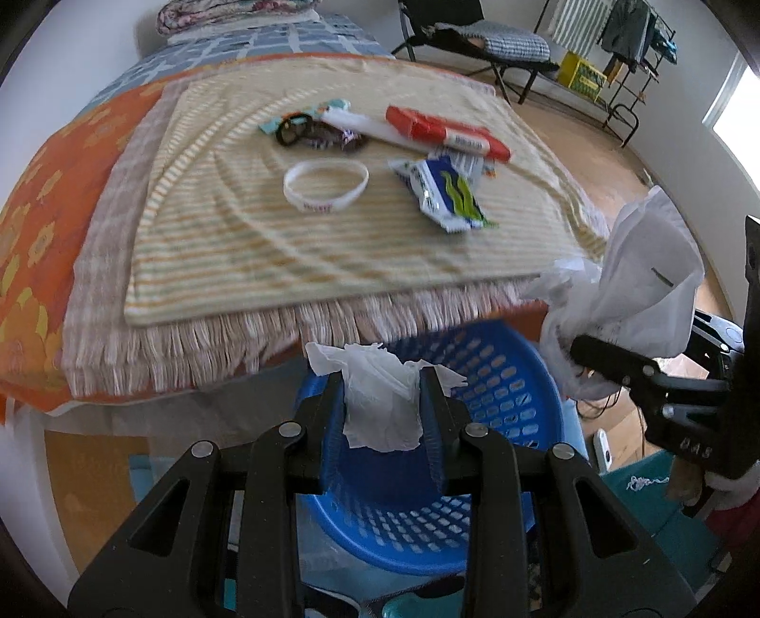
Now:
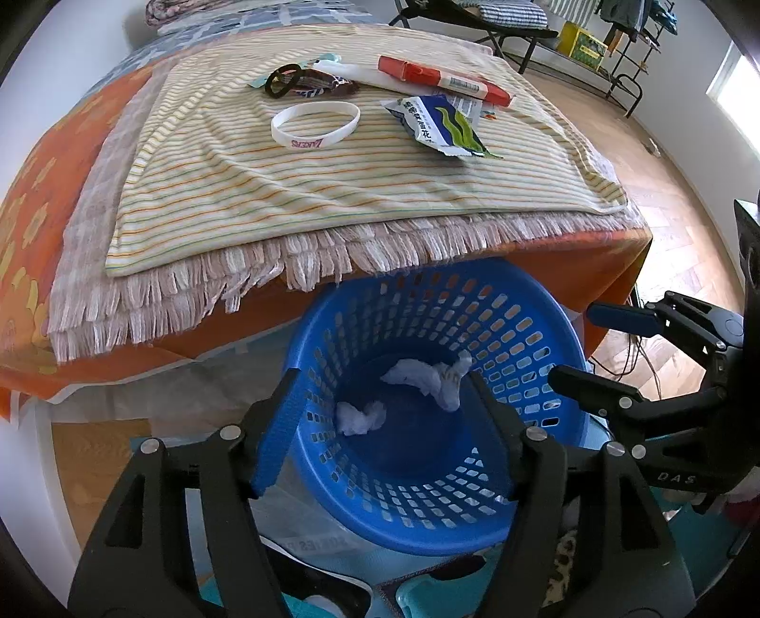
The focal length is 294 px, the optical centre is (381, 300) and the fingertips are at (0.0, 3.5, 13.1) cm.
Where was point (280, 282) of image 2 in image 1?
[296, 349]
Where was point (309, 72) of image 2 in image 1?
[320, 123]
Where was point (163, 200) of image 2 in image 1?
[179, 251]
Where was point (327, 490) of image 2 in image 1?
[327, 515]
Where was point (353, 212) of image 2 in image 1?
[360, 283]
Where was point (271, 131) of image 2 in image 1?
[283, 189]
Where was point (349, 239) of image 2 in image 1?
[357, 310]
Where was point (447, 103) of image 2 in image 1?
[450, 167]
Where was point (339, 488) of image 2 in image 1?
[337, 514]
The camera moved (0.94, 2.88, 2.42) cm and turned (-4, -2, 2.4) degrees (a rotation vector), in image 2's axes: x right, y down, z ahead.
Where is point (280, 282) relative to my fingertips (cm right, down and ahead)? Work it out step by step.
In image 1: (296, 349)
Lens distortion: small
With the camera's turn undone = (296, 349) rotated by (4, 2, -2.4) degrees = (309, 331)
Disparity in y = 331 − 282 = 49 px
Pixels from centre = 331 − 300 = 31 px
Depth = (focal length × move down − pixels from centre × move ahead) ÷ disparity = (294 × 2.88 − 31 × 2.42) ÷ 49 = (846.72 − 75.02) ÷ 49 = 771.7 ÷ 49 = 15.7 cm
Right of the camera ≈ -5.7 cm
Down from the camera ≈ -1.0 cm
Offset = (right, down, depth) − fingertips = (-5.7, -1.0, 15.7) − (0.0, 3.5, 13.1) = (-5.7, -4.5, 2.6) cm
Would the fingertips close on that exact spot? no
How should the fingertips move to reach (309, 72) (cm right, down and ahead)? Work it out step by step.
In image 1: (320, 123)
Lens distortion: too large to triangulate
Depth by eye ≈ 20.8 cm
Right of the camera ≈ -6.7 cm
Down from the camera ≈ -21.4 cm
Offset = (right, down, depth) − fingertips = (-6.7, -21.4, 20.8) − (0.0, 3.5, 13.1) = (-6.7, -24.9, 7.7) cm
Would the fingertips close on that exact spot? no
